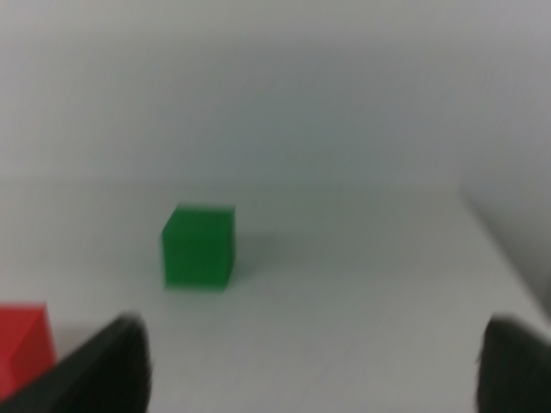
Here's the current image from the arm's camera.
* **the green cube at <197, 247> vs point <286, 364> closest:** Point <286, 364>
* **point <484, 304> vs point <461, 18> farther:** Point <461, 18>
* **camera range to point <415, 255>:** 0.537 m
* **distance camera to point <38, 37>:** 0.598 m
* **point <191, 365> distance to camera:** 0.383 m
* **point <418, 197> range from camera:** 0.664 m
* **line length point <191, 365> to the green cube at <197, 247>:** 0.107 m
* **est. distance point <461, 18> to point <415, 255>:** 0.261 m
